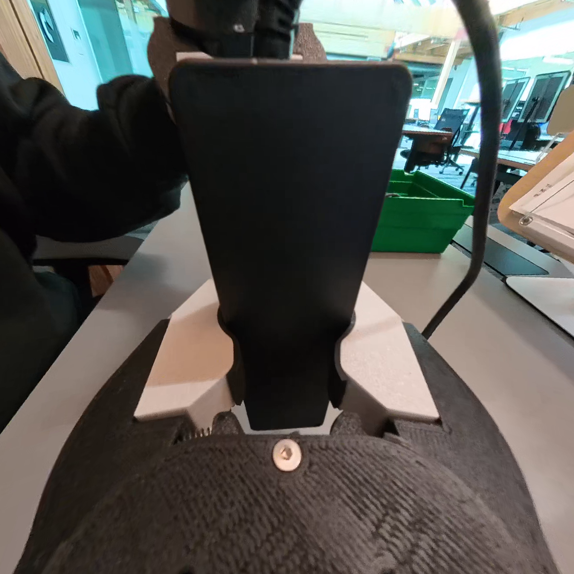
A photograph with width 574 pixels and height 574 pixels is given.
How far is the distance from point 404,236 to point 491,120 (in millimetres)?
396

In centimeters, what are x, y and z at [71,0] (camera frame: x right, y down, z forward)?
(-307.3, -409.9, 344.1)

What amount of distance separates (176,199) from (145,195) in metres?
0.03

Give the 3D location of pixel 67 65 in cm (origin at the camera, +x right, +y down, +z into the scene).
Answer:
(-304.3, -306.8, 334.2)

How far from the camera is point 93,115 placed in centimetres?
19.4

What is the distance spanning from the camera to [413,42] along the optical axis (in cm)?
493.4

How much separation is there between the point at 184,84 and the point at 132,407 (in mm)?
74

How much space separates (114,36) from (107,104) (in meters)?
6.05

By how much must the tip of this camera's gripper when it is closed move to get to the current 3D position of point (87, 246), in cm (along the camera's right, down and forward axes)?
(-35.0, -5.7, 26.9)

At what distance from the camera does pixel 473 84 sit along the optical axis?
4.78 m

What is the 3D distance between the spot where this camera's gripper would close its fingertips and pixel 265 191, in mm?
96

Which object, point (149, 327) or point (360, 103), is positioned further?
point (149, 327)

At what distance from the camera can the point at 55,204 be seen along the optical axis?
0.23m

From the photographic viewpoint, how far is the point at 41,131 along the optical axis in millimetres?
211

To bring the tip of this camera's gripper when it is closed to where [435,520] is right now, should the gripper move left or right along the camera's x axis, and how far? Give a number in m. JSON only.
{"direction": "right", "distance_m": 0.026}

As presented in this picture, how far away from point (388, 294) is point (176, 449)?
13.17 inches

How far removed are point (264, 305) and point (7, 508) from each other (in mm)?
216

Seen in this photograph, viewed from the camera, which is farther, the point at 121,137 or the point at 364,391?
the point at 121,137

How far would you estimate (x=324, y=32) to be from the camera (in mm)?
4983

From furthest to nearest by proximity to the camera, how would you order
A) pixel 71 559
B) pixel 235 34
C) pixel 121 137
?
pixel 121 137 > pixel 235 34 > pixel 71 559

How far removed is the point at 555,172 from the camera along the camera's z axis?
0.31m

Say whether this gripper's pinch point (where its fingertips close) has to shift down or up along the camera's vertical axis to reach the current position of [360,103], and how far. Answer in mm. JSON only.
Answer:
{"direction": "up", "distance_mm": 22}

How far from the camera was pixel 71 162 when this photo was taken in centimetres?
21.3

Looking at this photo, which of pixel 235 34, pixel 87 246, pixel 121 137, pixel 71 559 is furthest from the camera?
pixel 87 246

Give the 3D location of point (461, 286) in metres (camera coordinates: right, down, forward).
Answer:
(0.075, 0.000, 0.103)

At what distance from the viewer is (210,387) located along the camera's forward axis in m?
0.07

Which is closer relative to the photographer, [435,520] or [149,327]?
[435,520]
